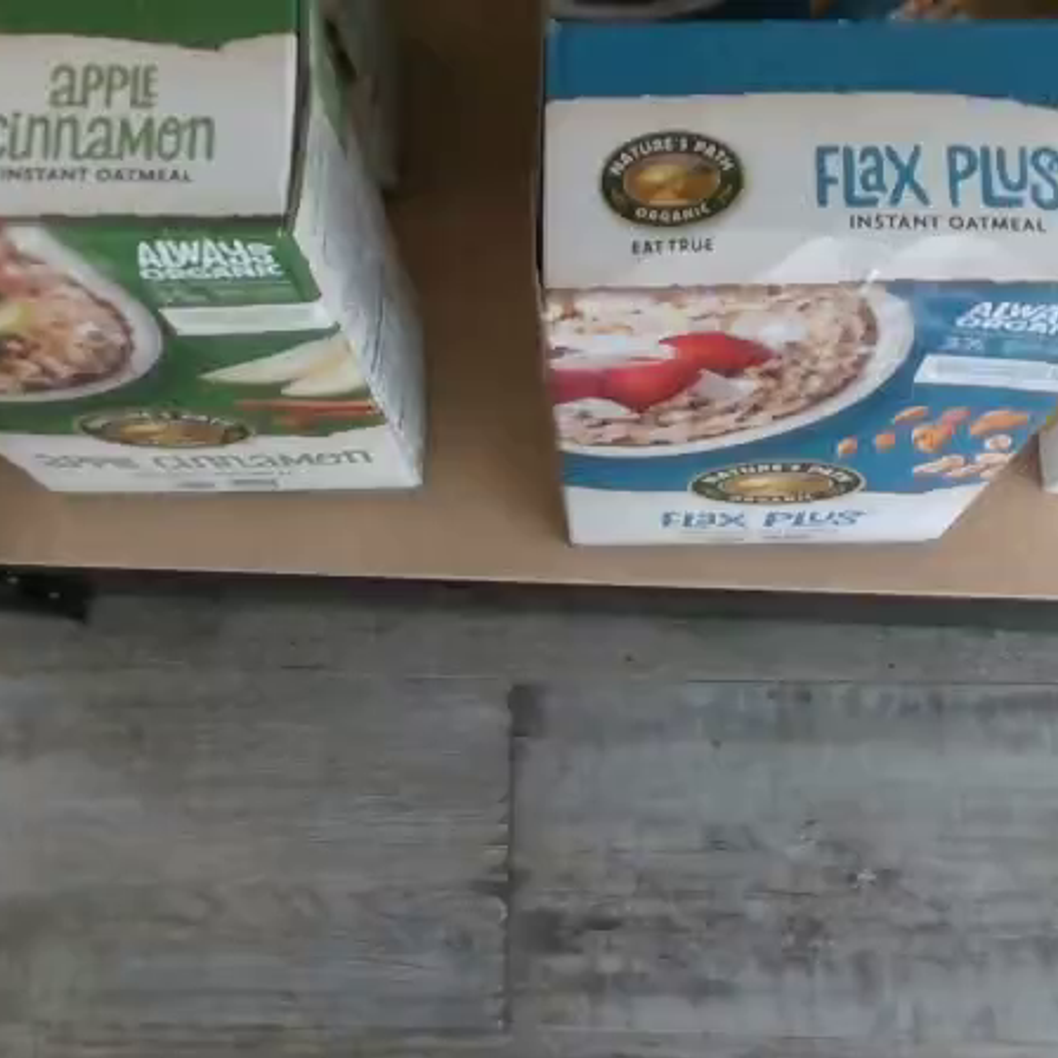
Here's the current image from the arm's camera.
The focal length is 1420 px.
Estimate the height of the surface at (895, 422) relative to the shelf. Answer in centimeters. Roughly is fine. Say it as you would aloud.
Thirteen centimetres.
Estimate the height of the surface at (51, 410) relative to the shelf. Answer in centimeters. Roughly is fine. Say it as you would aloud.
Ten centimetres.
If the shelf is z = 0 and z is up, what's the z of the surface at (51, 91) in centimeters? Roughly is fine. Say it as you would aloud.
Twenty centimetres.
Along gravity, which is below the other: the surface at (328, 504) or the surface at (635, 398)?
The surface at (328, 504).
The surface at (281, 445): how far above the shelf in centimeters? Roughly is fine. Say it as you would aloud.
Seven centimetres.
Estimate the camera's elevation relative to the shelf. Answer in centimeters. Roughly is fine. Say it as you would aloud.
Forty-eight centimetres.
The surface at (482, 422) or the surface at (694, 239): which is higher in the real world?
The surface at (694, 239).
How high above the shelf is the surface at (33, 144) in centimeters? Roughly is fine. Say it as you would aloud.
Twenty centimetres.
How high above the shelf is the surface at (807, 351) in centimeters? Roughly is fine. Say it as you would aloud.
Seventeen centimetres.
